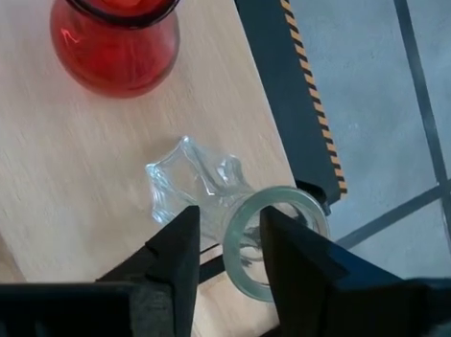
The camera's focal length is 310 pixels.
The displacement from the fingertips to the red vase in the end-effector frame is 4.0 centimeters left, 6.2 centimeters up and 1.5 centimeters forward.
